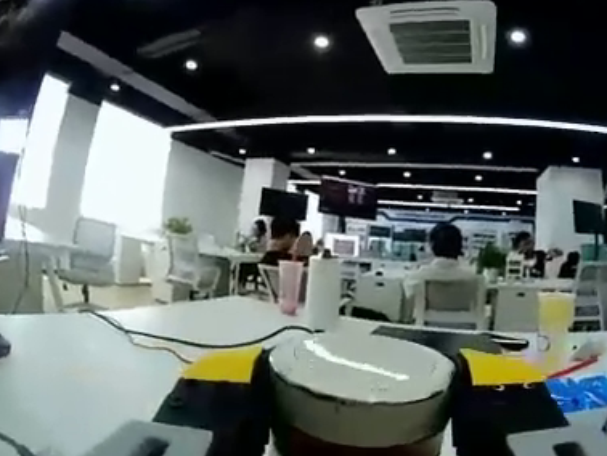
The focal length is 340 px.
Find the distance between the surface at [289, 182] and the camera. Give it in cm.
That's 596.0cm.
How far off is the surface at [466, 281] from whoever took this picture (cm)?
Somewhere near 201.4cm.
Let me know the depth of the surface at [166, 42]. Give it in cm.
It's about 311.6cm away.
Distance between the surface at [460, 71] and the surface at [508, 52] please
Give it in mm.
Somewhere around 539mm.
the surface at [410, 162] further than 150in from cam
Yes
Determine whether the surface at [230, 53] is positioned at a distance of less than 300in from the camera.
Yes
